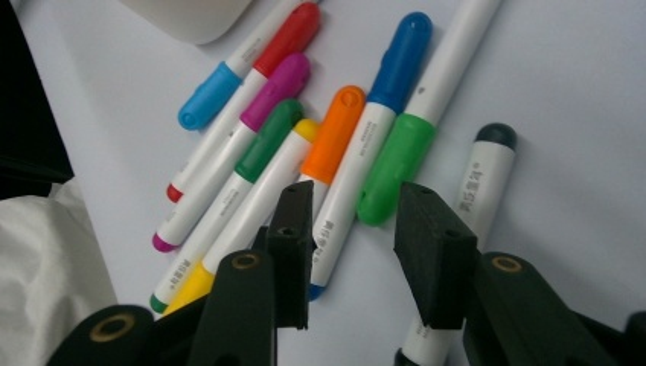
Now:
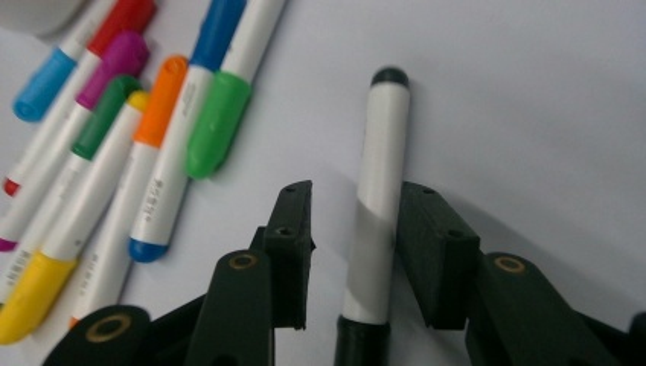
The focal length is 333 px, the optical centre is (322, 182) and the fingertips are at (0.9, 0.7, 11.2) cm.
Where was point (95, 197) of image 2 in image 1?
[254, 221]
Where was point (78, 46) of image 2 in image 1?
[244, 63]
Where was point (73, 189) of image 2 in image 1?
[234, 209]
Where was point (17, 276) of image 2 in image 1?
[178, 282]
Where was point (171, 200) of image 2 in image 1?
[337, 241]
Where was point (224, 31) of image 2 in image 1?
[408, 68]
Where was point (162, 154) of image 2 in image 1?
[333, 193]
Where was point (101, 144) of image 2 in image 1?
[265, 168]
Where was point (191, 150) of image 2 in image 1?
[368, 195]
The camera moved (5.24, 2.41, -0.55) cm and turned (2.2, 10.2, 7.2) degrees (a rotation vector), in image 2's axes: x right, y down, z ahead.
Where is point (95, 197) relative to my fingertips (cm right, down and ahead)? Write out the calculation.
In image 1: (254, 221)
Lens distortion: small
With the camera's turn undone = (254, 221) rotated by (-2.2, -10.2, -7.2) degrees = (195, 249)
Parallax in x = 195 − 95 = 100 px
Pixels from centre = 195 − 322 = -127 px
Depth = (focal length × move right − pixels from centre × move ahead) / parallax = (333 × 5.24 − (-127) × (-0.55)) / 100 = (1744.92 − 69.85) / 100 = 1675.07 / 100 = 16.8 cm
Right of the camera = (x − centre x) × depth / focal length = (95 − 322) × 16.8 / 333 = -11.5 cm
Down from the camera = (y − centre y) × depth / focal length = (197 − 182) × 16.8 / 333 = 0.8 cm
Offset = (right, down, depth) − fingertips = (-11.5, 0.8, 16.8) − (0.9, 0.7, 11.2) = (-12.4, 0.1, 5.6) cm
If I closed now, would that point be between the fingertips? no
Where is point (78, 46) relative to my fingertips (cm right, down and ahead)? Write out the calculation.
In image 1: (244, 63)
Lens distortion: small
With the camera's turn undone = (244, 63) rotated by (-2.2, -10.2, -7.2) degrees = (165, 85)
Parallax in x = 165 − 78 = 87 px
Pixels from centre = 165 − 322 = -157 px
Depth = (focal length × move right − pixels from centre × move ahead) / parallax = (333 × 5.24 − (-157) × (-0.55)) / 87 = (1744.92 − 86.35) / 87 = 1658.57 / 87 = 19.1 cm
Right of the camera ≈ -14.2 cm
Down from the camera ≈ -7.9 cm
Offset = (right, down, depth) − fingertips = (-14.2, -7.9, 19.1) − (0.9, 0.7, 11.2) = (-15.1, -8.6, 7.9) cm
If I closed now, would that point be between the fingertips? no
